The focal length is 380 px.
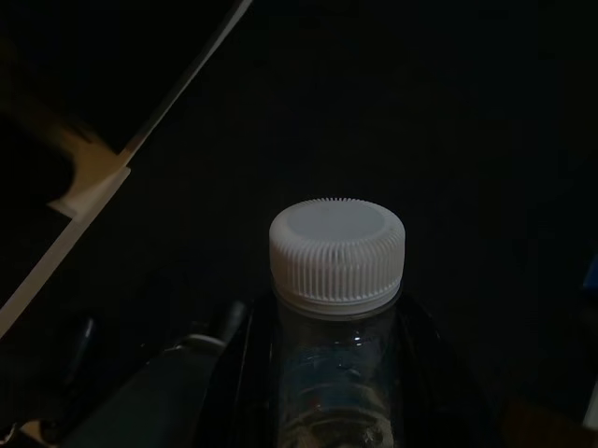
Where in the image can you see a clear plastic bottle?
(339, 374)

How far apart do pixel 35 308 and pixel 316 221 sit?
605 millimetres

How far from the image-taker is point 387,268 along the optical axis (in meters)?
0.071

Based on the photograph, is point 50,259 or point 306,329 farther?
point 50,259

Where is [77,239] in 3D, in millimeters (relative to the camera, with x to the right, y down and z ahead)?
(-333, 32, 560)

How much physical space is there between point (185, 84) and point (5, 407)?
0.524 meters

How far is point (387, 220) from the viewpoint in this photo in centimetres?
7.6

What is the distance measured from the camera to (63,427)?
0.489 metres

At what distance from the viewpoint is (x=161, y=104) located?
609 millimetres

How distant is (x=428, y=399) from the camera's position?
0.211 feet

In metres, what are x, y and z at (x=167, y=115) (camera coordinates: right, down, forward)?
(-0.213, -0.167, 0.608)

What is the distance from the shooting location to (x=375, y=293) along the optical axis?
0.231 feet

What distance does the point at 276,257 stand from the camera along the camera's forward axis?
74 mm

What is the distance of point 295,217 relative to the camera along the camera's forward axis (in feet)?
0.255

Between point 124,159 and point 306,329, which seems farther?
point 124,159

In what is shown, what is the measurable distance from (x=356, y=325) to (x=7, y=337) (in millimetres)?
622

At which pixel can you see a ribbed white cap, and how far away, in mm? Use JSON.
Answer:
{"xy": [337, 252], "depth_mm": 67}

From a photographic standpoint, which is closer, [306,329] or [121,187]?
[306,329]
